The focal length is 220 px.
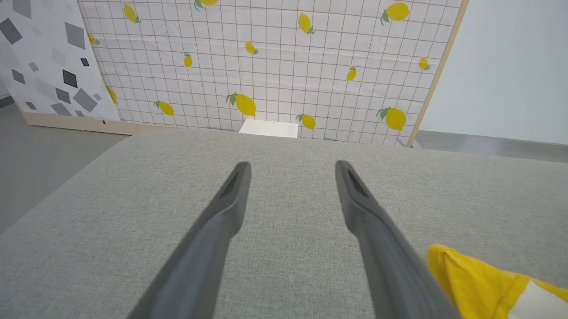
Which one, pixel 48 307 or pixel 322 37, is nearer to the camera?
pixel 48 307

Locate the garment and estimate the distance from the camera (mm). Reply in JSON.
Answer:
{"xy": [466, 278], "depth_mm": 164}

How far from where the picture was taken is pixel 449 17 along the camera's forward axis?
64.6cm

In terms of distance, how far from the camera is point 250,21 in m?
0.704

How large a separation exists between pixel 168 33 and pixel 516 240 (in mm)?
986

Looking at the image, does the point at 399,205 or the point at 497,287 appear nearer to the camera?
the point at 497,287

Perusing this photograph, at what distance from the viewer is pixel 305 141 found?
38.2cm

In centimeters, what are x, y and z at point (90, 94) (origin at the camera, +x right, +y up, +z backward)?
(-84.6, 28.4, -92.7)

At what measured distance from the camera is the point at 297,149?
360 mm

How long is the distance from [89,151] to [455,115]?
1.659 m

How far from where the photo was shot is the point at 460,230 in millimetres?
231

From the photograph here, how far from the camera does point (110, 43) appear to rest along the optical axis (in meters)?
0.783

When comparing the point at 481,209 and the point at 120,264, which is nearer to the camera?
the point at 120,264

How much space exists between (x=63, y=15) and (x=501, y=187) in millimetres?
1301

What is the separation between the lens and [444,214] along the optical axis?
24.9 centimetres

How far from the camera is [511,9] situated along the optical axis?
73.7 centimetres

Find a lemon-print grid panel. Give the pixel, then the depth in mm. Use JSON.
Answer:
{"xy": [276, 56], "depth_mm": 762}

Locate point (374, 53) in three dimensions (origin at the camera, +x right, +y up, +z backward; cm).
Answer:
(30.3, 35.9, -72.6)

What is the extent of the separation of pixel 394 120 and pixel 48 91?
1.511 metres
